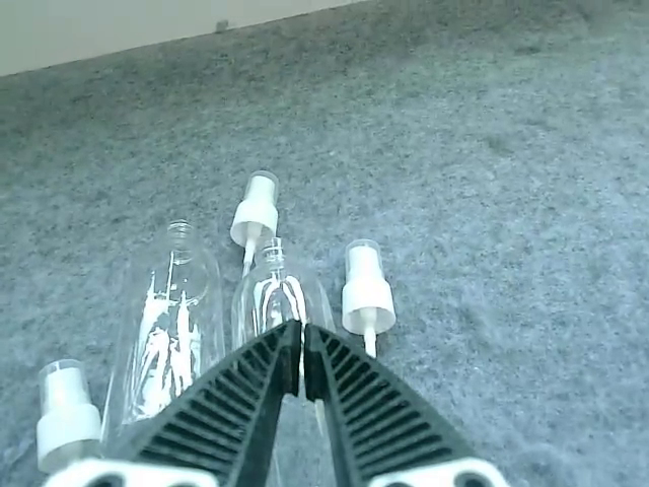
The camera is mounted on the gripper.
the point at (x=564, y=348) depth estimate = 0.192 m
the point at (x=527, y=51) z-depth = 0.332 m
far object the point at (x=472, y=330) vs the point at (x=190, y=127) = the point at (x=190, y=127)
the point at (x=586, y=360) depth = 0.187 m
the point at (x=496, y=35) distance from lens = 0.350 m
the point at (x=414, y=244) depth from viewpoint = 0.234 m
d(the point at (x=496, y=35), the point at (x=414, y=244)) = 0.213 m
